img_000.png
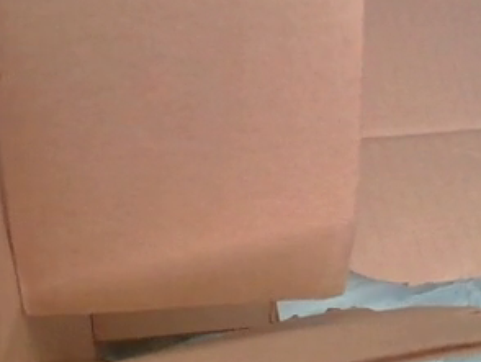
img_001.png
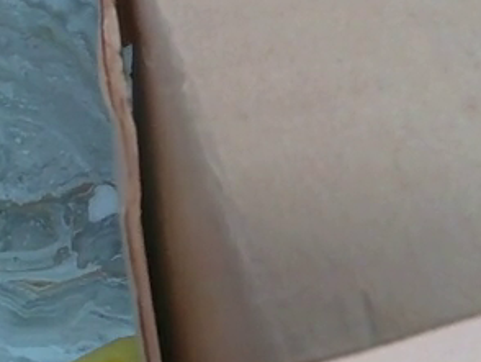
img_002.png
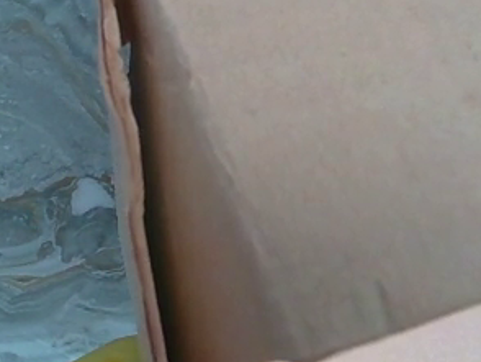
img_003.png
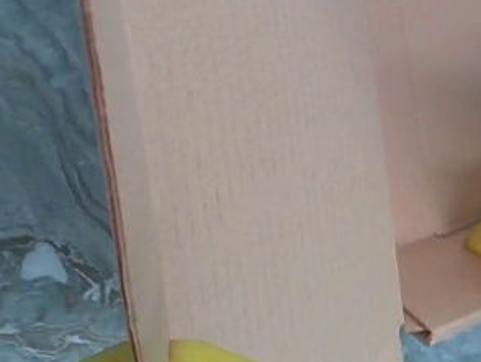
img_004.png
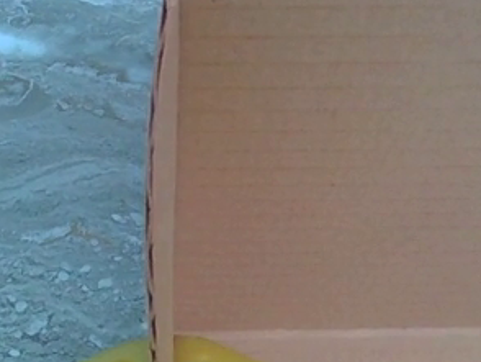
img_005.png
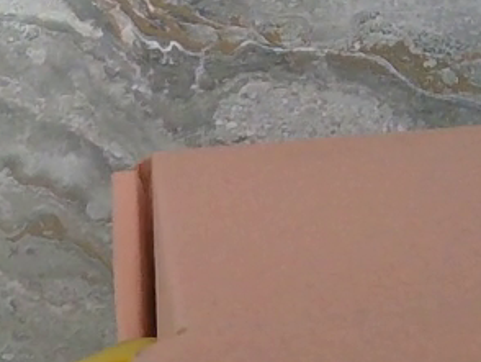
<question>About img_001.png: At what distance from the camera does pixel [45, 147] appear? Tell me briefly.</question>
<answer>30.8cm, roughly.</answer>
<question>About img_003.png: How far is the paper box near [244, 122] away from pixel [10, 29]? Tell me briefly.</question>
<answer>Best guess: 22.1cm.</answer>
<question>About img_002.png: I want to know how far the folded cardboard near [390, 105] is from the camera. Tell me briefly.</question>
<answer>It's roughly 5.1cm from the lens.</answer>
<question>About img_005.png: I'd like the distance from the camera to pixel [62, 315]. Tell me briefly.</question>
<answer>Pixel [62, 315] sits about 16.6cm away.</answer>
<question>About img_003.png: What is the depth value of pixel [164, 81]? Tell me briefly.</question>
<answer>Roughly 11.4cm from the viewpoint.</answer>
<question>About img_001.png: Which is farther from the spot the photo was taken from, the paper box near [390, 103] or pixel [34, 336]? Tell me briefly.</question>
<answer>The more distant is pixel [34, 336].</answer>
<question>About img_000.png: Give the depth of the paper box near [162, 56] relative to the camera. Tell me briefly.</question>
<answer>Its depth is about 6.0cm.</answer>
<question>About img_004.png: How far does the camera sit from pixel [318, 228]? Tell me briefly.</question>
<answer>Its depth is about 11.1cm.</answer>
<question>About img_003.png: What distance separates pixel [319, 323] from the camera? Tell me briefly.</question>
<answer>About 15.6cm from the camera.</answer>
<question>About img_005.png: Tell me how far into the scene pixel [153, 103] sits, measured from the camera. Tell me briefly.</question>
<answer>Around 19.2cm.</answer>
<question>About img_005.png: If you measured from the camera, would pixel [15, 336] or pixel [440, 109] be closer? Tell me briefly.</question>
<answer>Should be pixel [15, 336].</answer>
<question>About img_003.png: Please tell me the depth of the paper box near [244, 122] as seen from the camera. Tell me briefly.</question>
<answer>The depth is 13.1cm.</answer>
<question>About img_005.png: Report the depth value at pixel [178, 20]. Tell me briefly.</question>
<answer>Pixel [178, 20] sits about 20.4cm away.</answer>
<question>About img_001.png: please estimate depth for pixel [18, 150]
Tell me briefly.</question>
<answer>Maybe 30.4cm.</answer>
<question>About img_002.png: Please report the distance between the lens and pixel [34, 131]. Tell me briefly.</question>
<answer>It's 30.6cm away.</answer>
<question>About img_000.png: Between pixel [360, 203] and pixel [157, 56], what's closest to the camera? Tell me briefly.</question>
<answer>Should be pixel [157, 56].</answer>
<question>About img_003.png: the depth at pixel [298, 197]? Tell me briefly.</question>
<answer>14.6cm from the camera.</answer>
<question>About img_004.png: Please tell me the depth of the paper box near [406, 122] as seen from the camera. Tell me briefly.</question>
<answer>9.6cm.</answer>
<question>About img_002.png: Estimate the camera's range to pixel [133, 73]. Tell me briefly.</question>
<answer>Close to 5.7cm.</answer>
